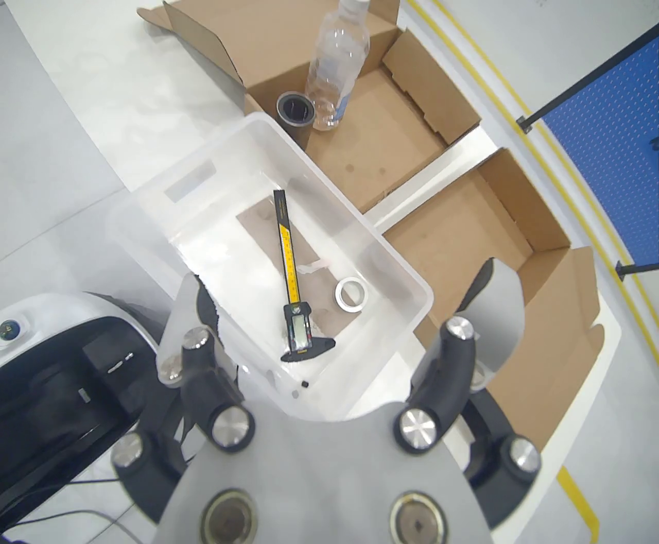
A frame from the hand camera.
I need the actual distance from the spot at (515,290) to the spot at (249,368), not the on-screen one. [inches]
Approximately 8.5 inches
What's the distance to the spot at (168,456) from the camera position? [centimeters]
Approximately 6.6 centimeters
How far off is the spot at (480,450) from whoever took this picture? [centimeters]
Approximately 7.1 centimeters
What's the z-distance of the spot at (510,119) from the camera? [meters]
Approximately 1.769 meters
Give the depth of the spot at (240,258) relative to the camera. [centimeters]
Approximately 32.8 centimeters
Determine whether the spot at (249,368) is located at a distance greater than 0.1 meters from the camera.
Yes
